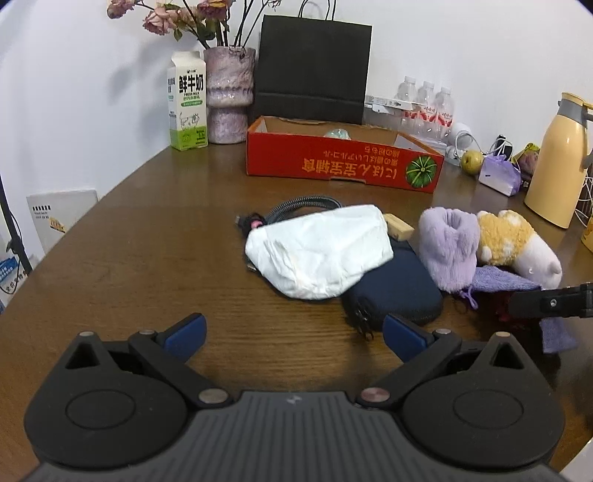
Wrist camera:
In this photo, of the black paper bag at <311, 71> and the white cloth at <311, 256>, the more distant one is the black paper bag.
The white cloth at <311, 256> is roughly 4.0 in across.
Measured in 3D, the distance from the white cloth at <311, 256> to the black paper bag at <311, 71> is 20.7 in.
